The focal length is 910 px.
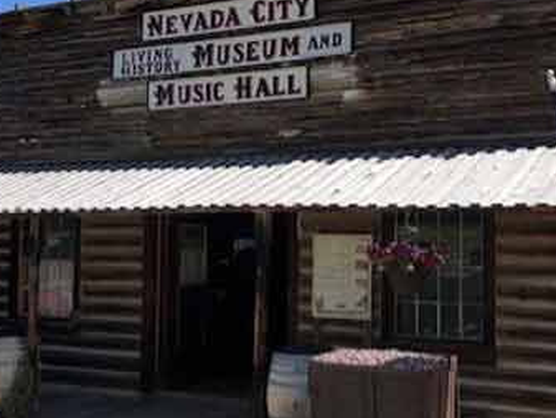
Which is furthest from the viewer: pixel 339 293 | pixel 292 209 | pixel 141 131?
pixel 141 131

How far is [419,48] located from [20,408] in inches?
236

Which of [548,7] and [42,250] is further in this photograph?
[42,250]

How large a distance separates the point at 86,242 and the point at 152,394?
2166 mm

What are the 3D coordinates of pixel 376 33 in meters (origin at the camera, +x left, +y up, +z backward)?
(-1.14, 2.02, -10.51)

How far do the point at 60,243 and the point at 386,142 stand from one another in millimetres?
4751

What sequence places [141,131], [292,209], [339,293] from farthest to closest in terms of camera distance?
[141,131]
[339,293]
[292,209]

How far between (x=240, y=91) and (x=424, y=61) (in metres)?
2.38

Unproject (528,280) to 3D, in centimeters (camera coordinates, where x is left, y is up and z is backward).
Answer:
(-251, -71, -926)

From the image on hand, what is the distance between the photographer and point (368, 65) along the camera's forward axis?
10526 mm

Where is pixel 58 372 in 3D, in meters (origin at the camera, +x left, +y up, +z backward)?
(2.91, -2.17, -11.96)

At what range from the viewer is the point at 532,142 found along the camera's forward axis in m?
9.52

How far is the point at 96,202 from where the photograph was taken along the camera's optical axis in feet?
32.7

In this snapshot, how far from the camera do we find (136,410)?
10.6 m

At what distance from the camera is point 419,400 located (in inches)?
270

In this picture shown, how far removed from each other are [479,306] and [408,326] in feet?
2.58

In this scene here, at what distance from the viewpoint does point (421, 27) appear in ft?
33.6

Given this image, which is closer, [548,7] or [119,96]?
[548,7]

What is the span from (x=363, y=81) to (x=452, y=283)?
101 inches

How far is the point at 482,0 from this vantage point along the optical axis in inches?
392

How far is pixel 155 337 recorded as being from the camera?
37.6 ft

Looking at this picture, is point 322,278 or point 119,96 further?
point 119,96

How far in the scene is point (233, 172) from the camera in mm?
10378
